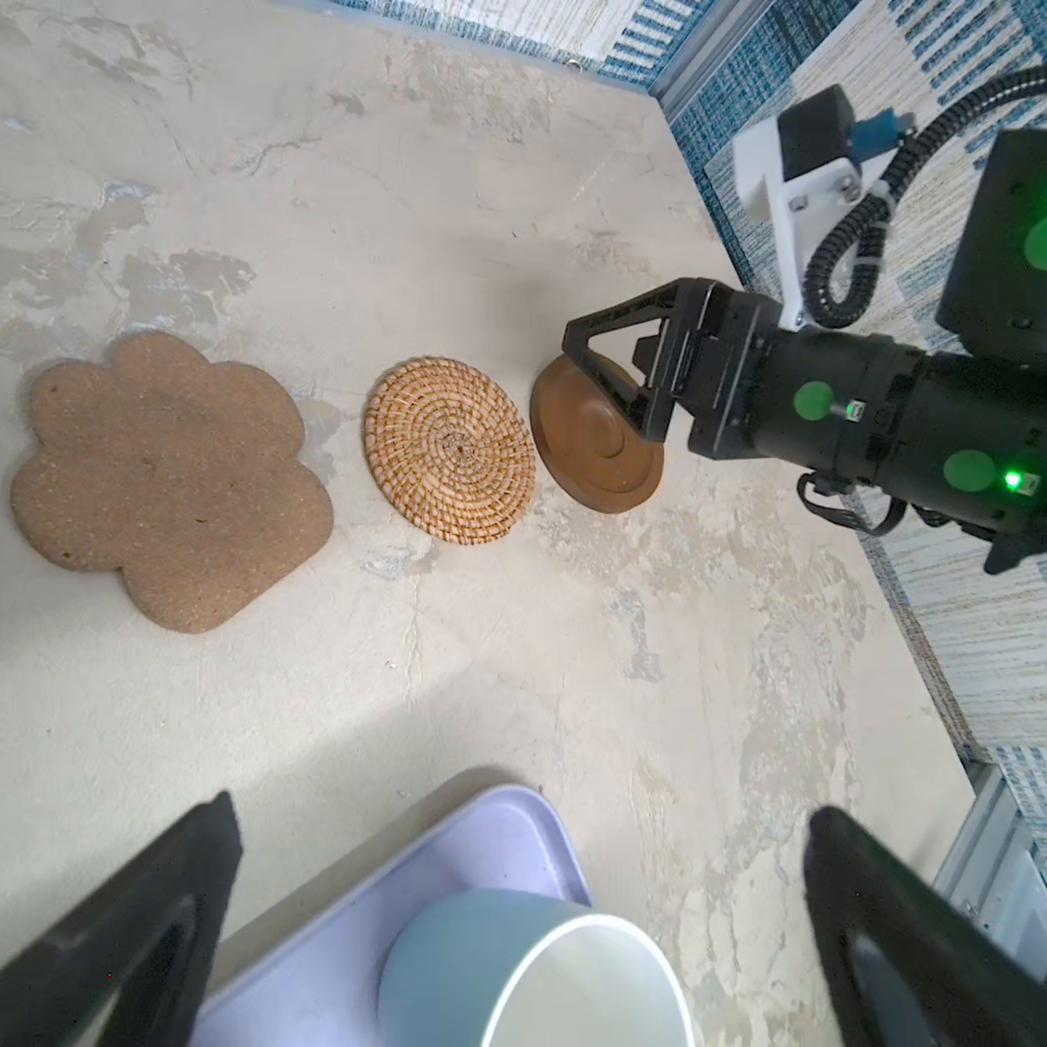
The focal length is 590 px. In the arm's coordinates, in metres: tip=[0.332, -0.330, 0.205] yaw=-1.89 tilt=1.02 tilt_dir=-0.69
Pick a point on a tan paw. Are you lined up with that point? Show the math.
Tan paw: at (173, 481)
Where the gripper would land if lowered vertically: (276, 825)
Error right in the picture ≈ -0.065 m
Error up in the picture ≈ 0.125 m
Picture right, in the arm's axes = (cos(yaw), sin(yaw)) = (cos(-1.89), sin(-1.89)) = (-0.314, -0.949)
Picture up, in the arm's axes = (-sin(yaw), cos(yaw)) = (0.949, -0.314)
Move = error right * picture right + error up * picture up = -0.065 * (-0.314, -0.949) + 0.125 * (0.949, -0.314) = (0.139, 0.022) m
Goal = tip + move = (0.332, -0.330) + (0.139, 0.022) = (0.471, -0.308) m
Length of the move = sqrt(0.139^2 + 0.022^2) = 0.141 m
Lined up (within 0.02 m)? 0.141 >= 0.02, so no
